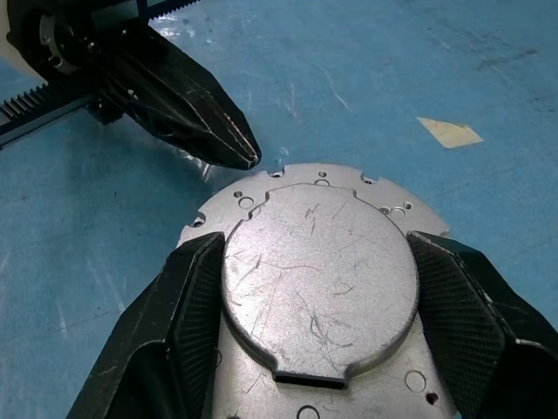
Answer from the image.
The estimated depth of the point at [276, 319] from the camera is 8.3 centimetres.
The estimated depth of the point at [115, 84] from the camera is 12.3 centimetres.
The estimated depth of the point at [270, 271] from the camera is 9.2 centimetres.
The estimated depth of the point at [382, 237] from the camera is 9.6 centimetres.
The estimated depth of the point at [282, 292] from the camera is 8.8 centimetres.
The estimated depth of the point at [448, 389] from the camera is 7.7 centimetres.
